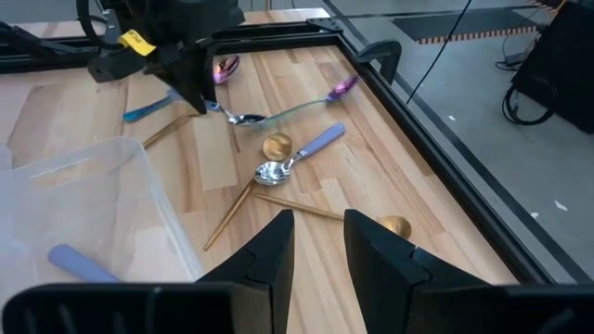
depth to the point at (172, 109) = 44.5 cm.
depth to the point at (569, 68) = 168.8 cm.
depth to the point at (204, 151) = 39.6 cm.
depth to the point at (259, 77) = 51.6 cm.
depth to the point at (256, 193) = 35.7 cm.
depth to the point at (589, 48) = 159.0 cm.
